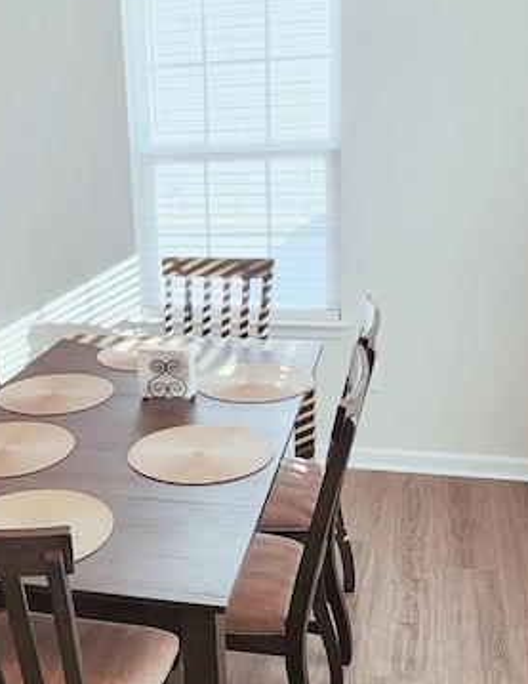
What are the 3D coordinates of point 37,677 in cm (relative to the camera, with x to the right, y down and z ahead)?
(-37, 54, 138)

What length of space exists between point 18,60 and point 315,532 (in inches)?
102

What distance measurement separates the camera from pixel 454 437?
12.2 ft

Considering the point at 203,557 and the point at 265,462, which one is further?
the point at 265,462

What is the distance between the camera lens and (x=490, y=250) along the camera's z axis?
350 cm

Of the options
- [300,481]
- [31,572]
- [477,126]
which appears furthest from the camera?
[477,126]

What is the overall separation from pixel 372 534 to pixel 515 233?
1248 millimetres

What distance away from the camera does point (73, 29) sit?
3516mm

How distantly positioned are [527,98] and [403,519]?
159 centimetres

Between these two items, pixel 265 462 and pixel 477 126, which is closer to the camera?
pixel 265 462

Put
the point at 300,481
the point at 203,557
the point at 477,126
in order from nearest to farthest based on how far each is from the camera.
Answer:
the point at 203,557, the point at 300,481, the point at 477,126

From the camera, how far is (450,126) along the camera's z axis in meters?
3.40

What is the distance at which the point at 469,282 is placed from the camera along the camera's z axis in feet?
11.6

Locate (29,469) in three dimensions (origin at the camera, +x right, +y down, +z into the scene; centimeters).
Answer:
(-55, 30, 198)

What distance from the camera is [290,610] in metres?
1.93

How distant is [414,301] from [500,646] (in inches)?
56.2

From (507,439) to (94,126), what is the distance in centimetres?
211

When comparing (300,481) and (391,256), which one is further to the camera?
(391,256)

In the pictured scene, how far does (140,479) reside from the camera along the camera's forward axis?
6.36 ft

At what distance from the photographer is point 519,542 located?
10.5ft

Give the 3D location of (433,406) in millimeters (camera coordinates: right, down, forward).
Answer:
(667, 262, 3705)

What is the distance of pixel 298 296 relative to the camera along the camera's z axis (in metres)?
3.68

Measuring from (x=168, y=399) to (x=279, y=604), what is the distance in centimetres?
66
